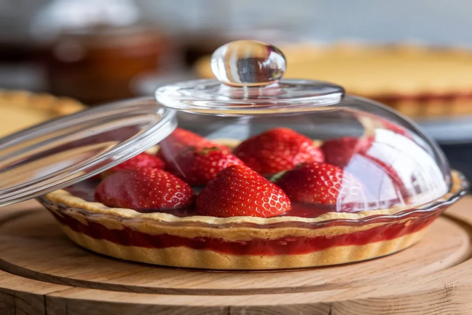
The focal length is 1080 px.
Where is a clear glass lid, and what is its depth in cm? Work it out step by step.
Pixel: (281, 148)
Edges: (103, 176), (445, 159)
Span in the image = √((445 − 103)² + (176 − 159)²) = 342 px
Actual span ≈ 15.7 cm
Distance = focal length × actual span / span in the image = 1080 × 15.7 / 342 = 49.6 cm
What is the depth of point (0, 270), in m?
0.475
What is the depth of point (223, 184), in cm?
46.9
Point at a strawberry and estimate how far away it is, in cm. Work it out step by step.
Pixel: (144, 190)
Edges: (97, 189), (193, 192)
Span in the image = √((193 − 97)² + (192 − 189)²) = 96 px
Actual span ≈ 4.3 cm
Distance = focal length × actual span / span in the image = 1080 × 4.3 / 96 = 48.4 cm
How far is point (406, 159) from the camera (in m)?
0.510
